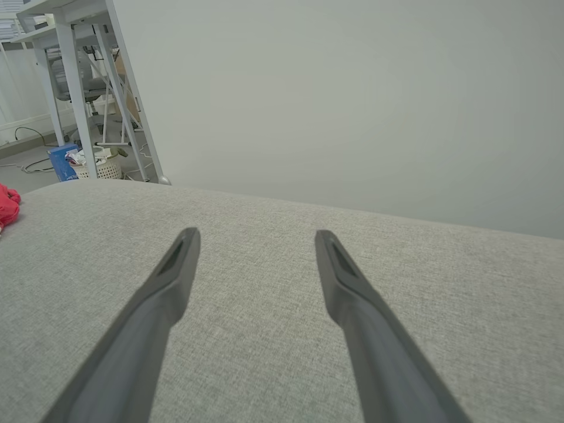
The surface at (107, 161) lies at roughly 53.6 inches from the camera.
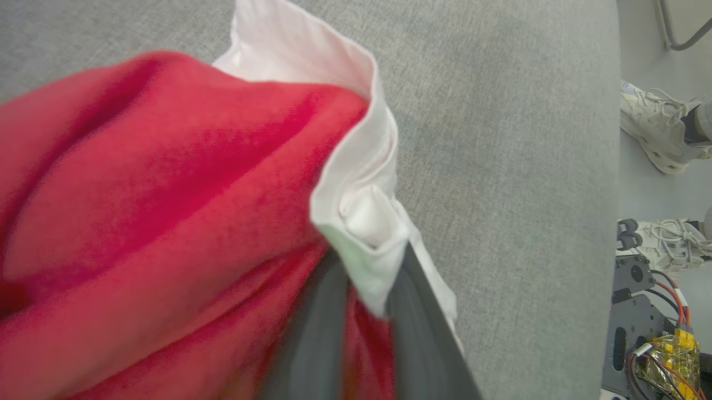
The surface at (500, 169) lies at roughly 5.8 inches from the camera.
